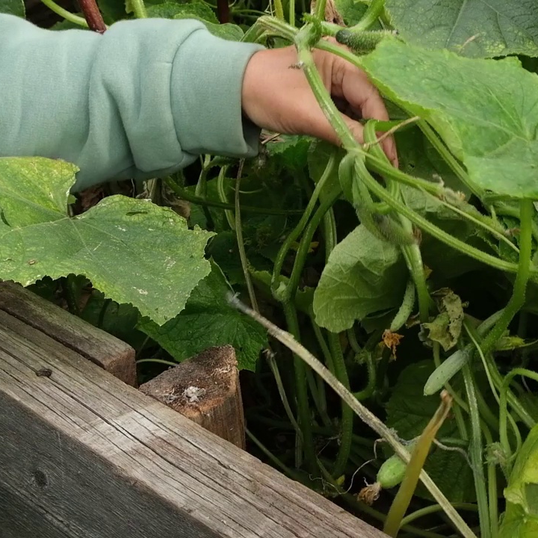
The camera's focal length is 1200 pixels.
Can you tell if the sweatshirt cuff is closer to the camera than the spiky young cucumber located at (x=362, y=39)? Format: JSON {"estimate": false}
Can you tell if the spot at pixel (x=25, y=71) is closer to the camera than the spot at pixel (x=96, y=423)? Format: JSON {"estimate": false}
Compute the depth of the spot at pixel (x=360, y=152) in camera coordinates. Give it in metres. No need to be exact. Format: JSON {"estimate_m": 0.72}
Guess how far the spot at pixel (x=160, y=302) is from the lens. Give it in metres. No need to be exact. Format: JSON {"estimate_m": 0.75}
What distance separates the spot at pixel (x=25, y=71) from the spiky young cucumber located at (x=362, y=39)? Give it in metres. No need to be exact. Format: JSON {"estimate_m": 0.30}
